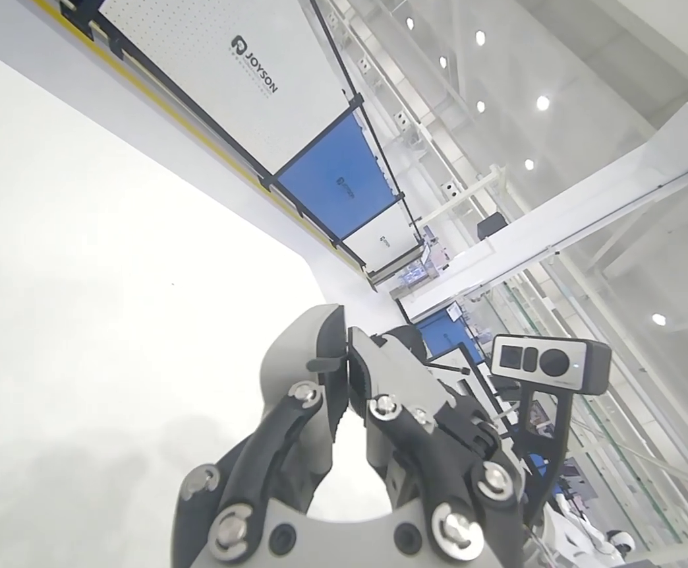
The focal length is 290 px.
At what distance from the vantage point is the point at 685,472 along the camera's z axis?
3.446 meters

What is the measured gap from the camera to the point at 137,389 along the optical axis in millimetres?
223

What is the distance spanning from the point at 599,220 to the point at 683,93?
40.04 inches

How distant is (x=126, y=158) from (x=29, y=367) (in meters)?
0.260

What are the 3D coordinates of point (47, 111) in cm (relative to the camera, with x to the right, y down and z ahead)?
(-27.3, -15.6, 28.0)

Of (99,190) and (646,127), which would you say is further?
(646,127)

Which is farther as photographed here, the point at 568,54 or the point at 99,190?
the point at 568,54

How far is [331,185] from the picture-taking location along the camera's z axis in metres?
2.251

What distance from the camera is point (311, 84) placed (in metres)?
1.612

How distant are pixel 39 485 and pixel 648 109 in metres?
3.928

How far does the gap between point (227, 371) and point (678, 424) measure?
17.698 feet

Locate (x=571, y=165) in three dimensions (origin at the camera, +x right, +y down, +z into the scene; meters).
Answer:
(2.448, -1.246, 3.344)

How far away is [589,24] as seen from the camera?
2.776 metres

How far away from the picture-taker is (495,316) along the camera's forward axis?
416.1 cm

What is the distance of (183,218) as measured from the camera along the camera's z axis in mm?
384

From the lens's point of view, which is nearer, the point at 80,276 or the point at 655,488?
the point at 80,276

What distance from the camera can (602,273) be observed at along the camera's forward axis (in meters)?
3.786

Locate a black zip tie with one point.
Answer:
(321, 363)
